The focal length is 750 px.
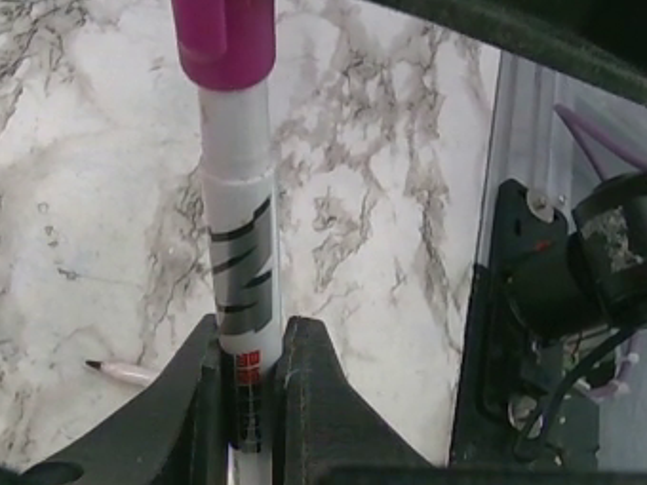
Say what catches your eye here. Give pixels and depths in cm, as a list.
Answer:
- whitish pen (236, 223): 9.7 cm

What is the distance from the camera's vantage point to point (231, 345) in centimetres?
11.3

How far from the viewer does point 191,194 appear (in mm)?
416

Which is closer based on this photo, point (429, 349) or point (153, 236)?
point (153, 236)

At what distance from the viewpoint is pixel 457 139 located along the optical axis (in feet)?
1.90

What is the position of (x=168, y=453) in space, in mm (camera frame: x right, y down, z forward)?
(-17, 23, 80)

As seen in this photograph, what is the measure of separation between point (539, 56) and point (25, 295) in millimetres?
298

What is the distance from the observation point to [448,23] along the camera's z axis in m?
0.09

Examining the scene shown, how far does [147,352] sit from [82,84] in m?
0.15

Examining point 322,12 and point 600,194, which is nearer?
point 600,194

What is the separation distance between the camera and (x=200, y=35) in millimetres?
75

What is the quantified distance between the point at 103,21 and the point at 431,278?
0.26 meters

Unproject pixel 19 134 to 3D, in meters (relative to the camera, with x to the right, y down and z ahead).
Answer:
(-0.153, -0.055, 0.370)

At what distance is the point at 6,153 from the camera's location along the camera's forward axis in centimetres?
36.2

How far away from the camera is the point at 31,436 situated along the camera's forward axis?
0.32 m

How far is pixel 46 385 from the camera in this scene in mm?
330

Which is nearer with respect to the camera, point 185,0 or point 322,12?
point 185,0

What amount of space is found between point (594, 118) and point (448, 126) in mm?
207
